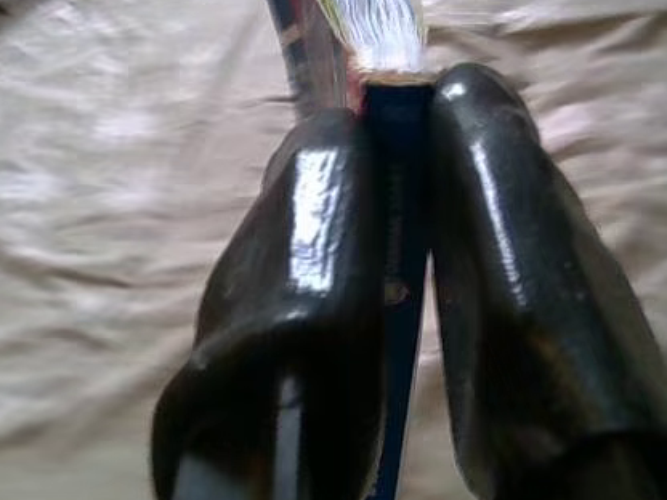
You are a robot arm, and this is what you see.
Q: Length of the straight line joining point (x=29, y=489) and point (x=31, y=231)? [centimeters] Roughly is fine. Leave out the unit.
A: 24
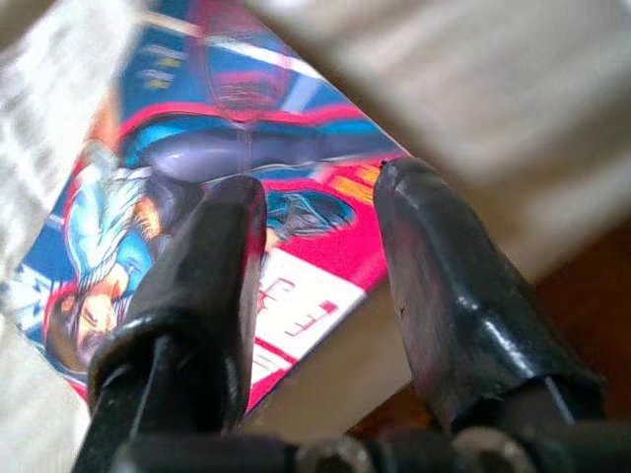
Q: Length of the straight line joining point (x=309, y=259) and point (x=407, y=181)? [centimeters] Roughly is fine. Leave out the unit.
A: 7
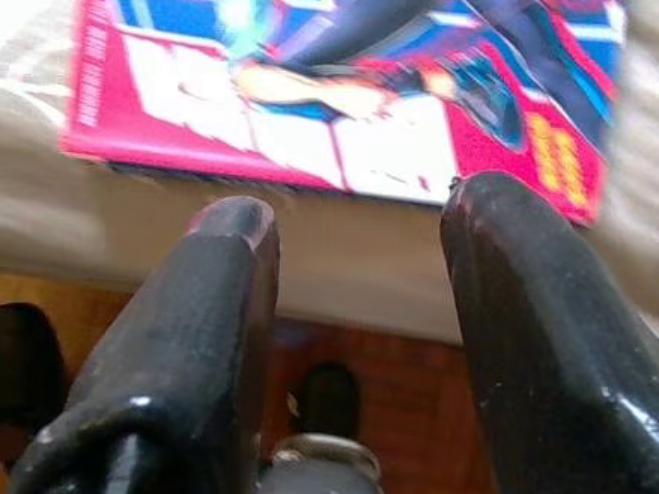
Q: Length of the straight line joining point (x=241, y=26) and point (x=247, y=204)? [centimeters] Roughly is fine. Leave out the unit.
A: 16
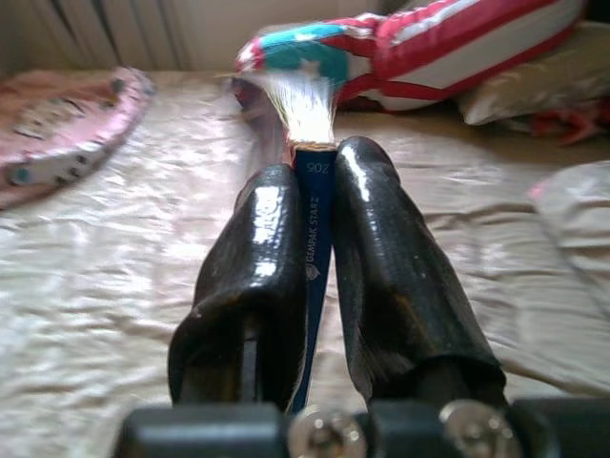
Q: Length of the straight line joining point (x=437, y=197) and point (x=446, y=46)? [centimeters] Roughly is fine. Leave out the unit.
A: 37
